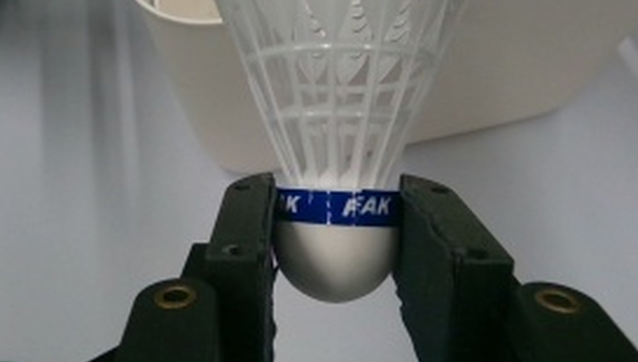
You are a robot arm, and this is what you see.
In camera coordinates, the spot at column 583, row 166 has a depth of 0.33 m.
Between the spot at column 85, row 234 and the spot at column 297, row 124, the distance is 0.26 m.
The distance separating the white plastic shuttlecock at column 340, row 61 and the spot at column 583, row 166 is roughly 0.30 m.
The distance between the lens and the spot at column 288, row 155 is 0.09 m.
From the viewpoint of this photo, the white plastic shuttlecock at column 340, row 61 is 0.08 m away.
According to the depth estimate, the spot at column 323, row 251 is 0.09 m from the camera.
